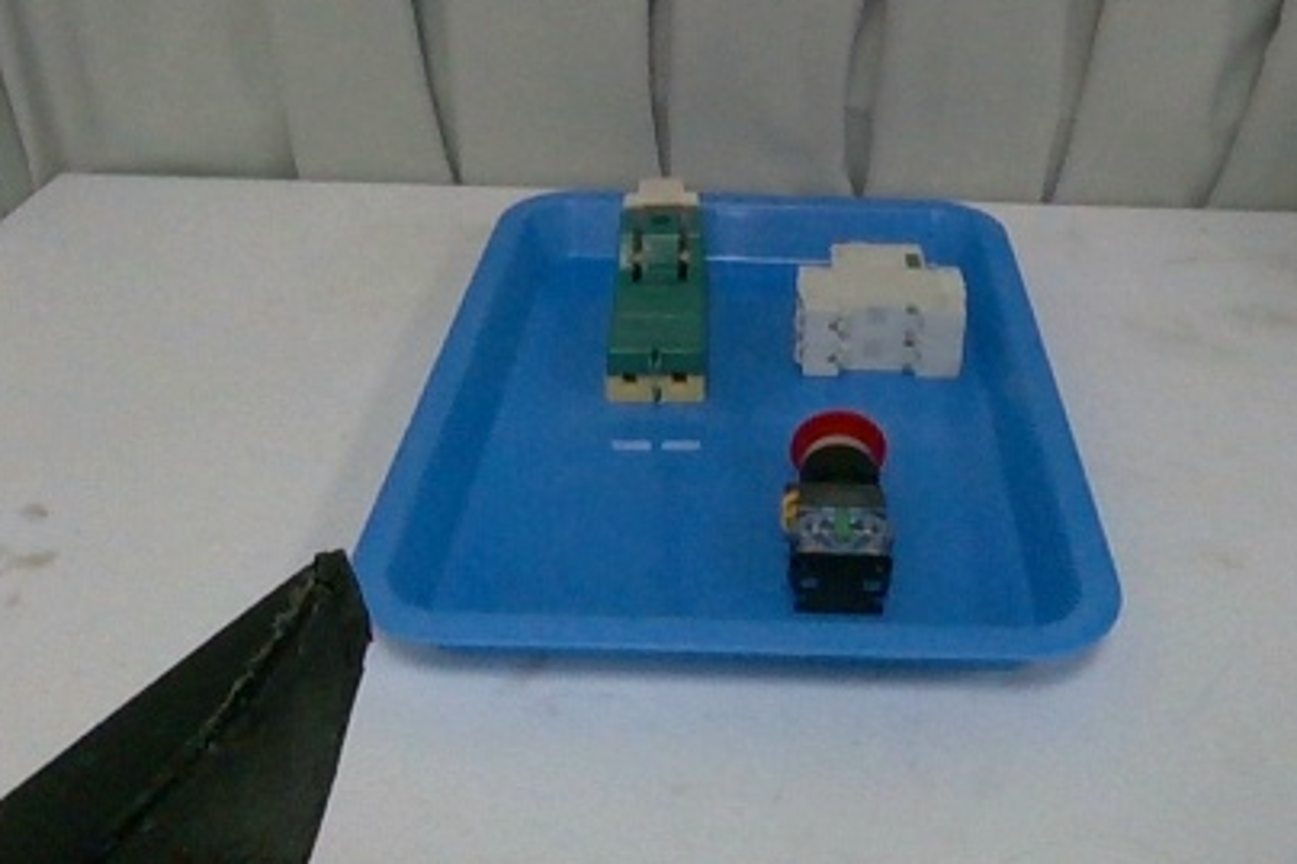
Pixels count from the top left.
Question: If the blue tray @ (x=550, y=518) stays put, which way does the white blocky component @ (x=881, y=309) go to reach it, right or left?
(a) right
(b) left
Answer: (b) left

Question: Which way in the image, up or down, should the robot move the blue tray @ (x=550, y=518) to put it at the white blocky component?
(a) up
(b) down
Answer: (a) up

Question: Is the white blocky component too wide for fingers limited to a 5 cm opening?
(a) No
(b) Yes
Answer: (b) Yes

